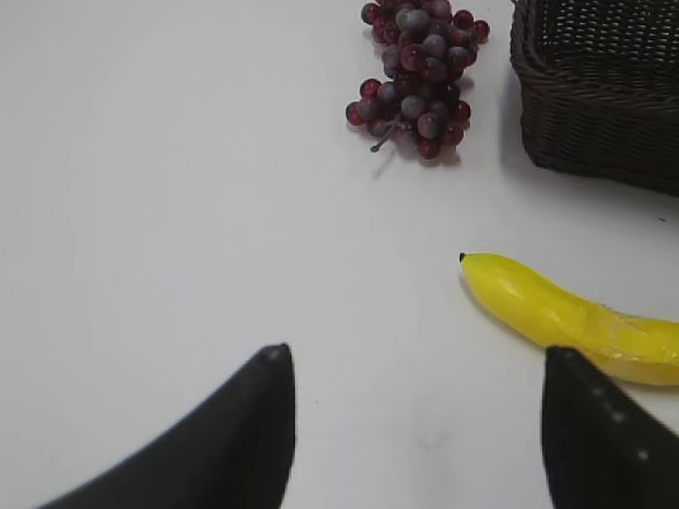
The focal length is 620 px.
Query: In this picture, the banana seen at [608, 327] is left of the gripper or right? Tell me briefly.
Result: It's right for the banana seen at [608, 327].
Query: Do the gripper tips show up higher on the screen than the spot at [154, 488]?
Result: Yes.
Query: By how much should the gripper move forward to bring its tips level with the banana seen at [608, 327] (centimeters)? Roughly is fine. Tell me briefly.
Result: 21 centimetres in the pointing direction.
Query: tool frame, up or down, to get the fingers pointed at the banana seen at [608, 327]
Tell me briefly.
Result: It's down.
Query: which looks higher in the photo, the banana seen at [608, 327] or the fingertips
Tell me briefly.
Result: The banana seen at [608, 327] is higher in the photo.
